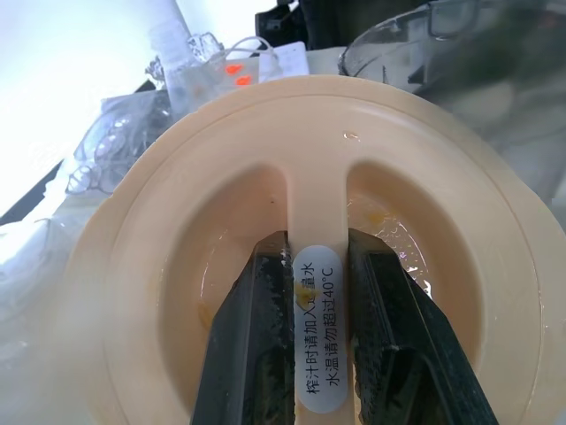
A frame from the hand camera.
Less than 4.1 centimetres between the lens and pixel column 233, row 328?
No
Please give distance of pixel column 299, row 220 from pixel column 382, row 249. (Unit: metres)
Approximately 0.023 metres
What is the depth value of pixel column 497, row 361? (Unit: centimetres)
Approximately 8.8 centimetres
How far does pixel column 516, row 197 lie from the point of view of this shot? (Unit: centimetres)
Approximately 9.9 centimetres
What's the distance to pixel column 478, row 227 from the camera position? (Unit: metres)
Approximately 0.096 metres
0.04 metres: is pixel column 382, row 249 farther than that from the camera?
Yes
